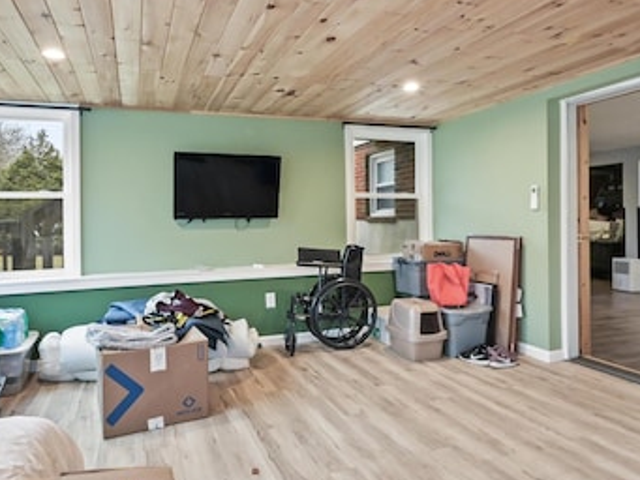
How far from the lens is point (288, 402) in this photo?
3.13 m

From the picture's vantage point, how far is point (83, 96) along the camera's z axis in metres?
3.78

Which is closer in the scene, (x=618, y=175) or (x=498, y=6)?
(x=498, y=6)

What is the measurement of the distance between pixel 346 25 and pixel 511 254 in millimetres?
2519

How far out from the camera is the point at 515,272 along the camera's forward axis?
4.04m

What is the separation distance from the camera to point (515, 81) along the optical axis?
3530 millimetres

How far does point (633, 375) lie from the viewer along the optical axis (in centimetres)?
347

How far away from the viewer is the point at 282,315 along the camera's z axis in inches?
180

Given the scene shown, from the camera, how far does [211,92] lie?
3.73 metres

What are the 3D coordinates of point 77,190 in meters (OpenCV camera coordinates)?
(-2.07, -0.43, 4.07)

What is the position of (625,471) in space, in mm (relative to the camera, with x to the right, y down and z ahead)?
(1416, 1070, 2197)

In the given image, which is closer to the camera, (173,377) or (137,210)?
(173,377)

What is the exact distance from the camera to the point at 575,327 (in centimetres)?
393

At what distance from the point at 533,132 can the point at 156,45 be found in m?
2.95

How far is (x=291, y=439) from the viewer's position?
2.61m

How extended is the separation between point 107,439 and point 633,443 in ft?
9.21

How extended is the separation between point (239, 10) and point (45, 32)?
108 centimetres

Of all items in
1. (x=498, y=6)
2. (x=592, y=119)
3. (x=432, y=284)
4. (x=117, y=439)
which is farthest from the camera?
(x=592, y=119)

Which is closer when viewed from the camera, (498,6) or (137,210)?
(498,6)

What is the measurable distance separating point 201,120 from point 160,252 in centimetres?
127

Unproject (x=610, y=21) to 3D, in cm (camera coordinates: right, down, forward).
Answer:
(152, -115, 245)

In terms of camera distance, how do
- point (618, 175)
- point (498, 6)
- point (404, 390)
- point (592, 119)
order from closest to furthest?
point (498, 6), point (404, 390), point (592, 119), point (618, 175)

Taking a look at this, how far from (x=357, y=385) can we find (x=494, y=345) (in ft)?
4.83
